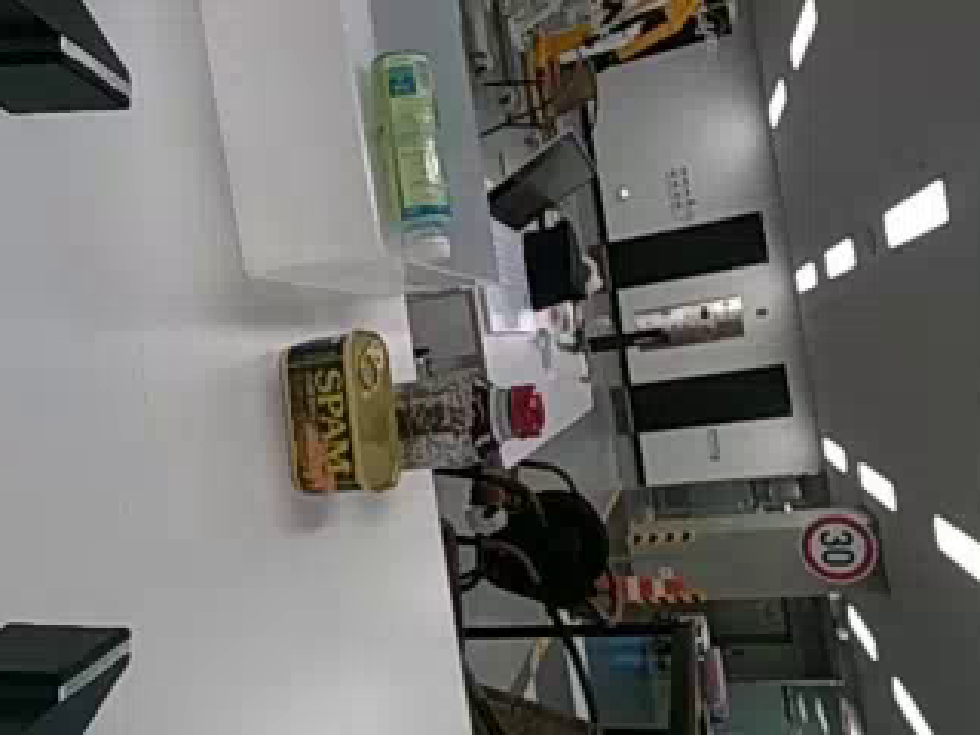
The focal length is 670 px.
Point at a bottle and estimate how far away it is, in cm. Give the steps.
Position in the image: (460, 414)
Opposite edges: (470, 372), (470, 463)
Apparent span = 463 - 372 = 91 px
True span ~ 6.6 cm
Distance from the camera = focal length * true span / apparent span = 670 * 6.6 / 91 = 48.6 cm
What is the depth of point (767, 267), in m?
7.56
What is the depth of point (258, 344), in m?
0.40
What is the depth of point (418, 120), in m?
0.57
